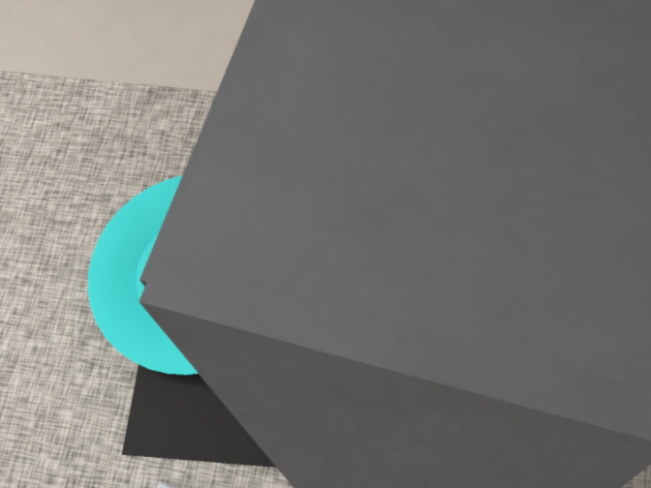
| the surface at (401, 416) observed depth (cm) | 39 |
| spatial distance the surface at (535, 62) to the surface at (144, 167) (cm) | 70 |
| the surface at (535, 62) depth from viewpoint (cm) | 37 |
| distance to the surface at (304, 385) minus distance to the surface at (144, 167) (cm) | -62 |
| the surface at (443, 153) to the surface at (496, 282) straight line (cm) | 6 |
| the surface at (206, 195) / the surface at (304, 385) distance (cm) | 10 |
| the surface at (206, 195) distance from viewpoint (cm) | 36 |
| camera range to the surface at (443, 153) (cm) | 36 |
